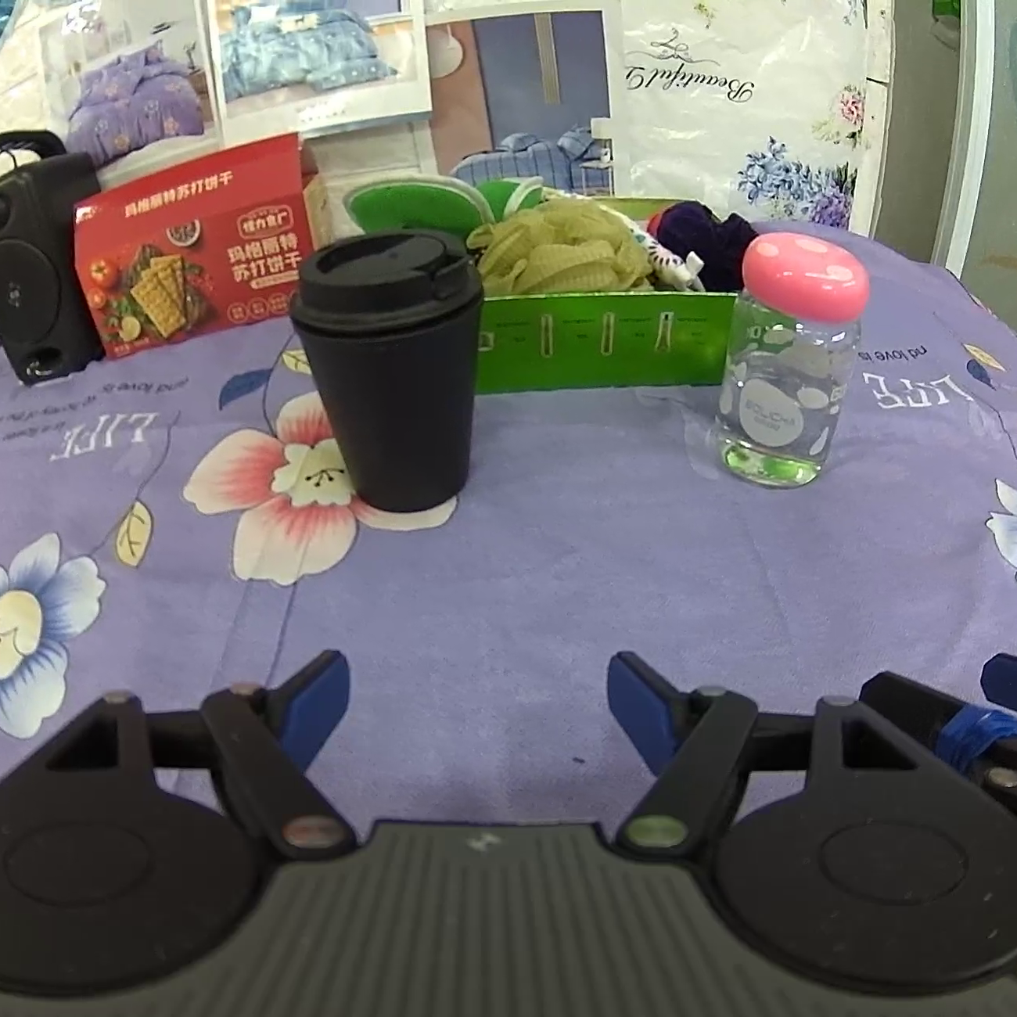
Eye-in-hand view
[request] Moving the pink-lidded jar the least distance sideways to touch a side border, which border, left or right, would it touch?
[reply] right
[request] Pushing it away from the image centre, which direction does the pink-lidded jar go: right or left?
[reply] right
[request] If a card slides sideways across the lens and the yellow-green puff is still visible after the black cup is hidden, which side did the card come from, left or right?
[reply] left
[request] If the yellow-green puff were knocked directly away from the black cup, would it slide toward the left or right edge of the picture?
[reply] right
